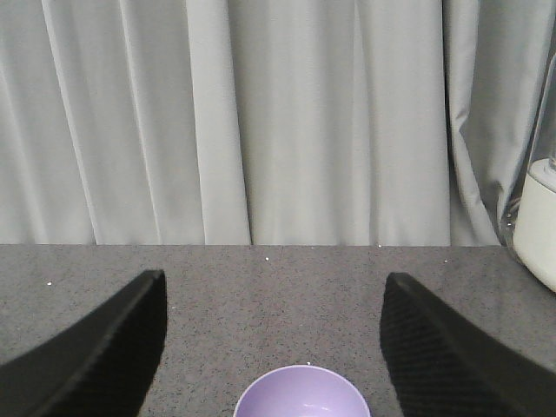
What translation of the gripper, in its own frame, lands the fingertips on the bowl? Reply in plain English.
To get to the bowl: 23 mm to the right, 309 mm down and 271 mm forward.
